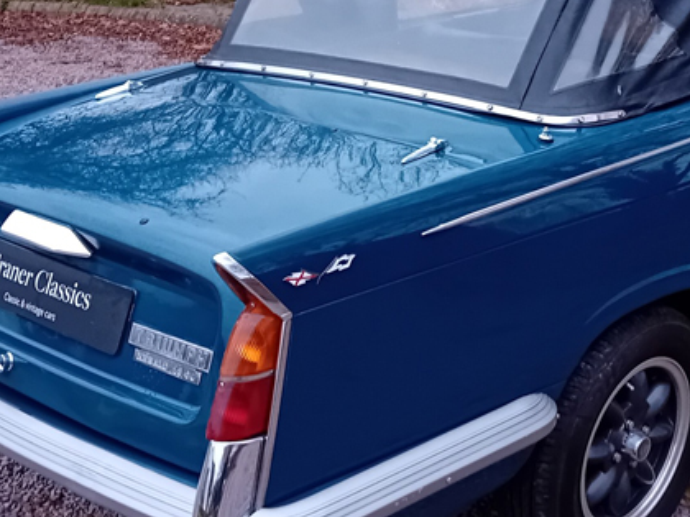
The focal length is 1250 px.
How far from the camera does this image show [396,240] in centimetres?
256

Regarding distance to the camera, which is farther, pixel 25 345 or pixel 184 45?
pixel 184 45

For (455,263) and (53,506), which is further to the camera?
(53,506)

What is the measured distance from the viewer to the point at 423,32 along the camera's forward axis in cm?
357

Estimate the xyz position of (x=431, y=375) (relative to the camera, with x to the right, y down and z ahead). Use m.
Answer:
(0.19, 0.25, 2.67)

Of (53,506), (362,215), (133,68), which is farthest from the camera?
(133,68)

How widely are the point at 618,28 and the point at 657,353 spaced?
87cm

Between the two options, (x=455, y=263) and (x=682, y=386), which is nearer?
(x=455, y=263)

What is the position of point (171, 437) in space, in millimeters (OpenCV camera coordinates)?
(-357, 371, 2673)

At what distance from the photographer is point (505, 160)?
2823mm

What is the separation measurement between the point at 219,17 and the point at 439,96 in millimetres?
8851

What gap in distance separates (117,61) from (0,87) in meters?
1.05

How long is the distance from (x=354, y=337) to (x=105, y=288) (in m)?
0.62

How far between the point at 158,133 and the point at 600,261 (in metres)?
1.22

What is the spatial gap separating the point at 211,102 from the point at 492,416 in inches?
53.2

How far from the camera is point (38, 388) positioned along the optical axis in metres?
2.98

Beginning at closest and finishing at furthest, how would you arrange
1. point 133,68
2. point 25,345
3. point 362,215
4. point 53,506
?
point 362,215 < point 25,345 < point 53,506 < point 133,68

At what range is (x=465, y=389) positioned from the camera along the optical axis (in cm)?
275

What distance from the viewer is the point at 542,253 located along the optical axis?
2.82 meters

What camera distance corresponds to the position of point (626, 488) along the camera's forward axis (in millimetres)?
3300

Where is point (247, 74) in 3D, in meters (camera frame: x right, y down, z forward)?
(-0.30, -0.57, 3.90)

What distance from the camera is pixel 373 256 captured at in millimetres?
2523

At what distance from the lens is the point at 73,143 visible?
11.0 feet
